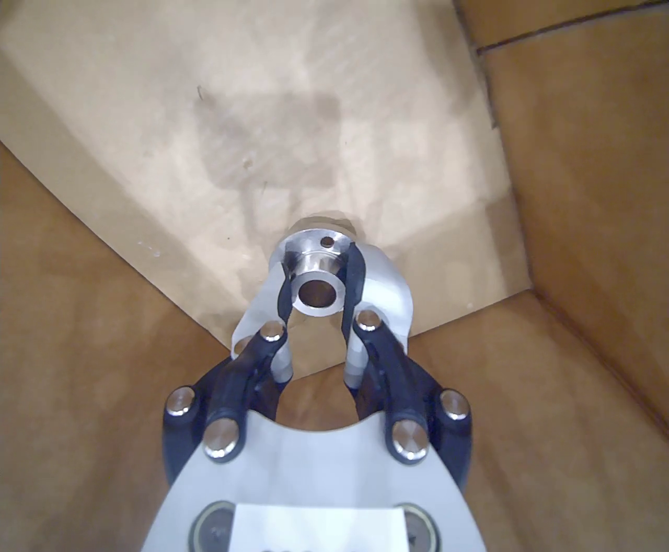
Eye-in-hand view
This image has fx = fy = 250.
Estimate the camera's range to point (x=562, y=198). No need to be exact.
10 cm.

Estimate the camera's range to point (x=274, y=284). No need to be exact.
11 cm.

Estimate the camera's range to point (x=323, y=173). No need to be exact.
12 cm.

Estimate the camera's range to point (x=499, y=467). No need to be exact.
11 cm.

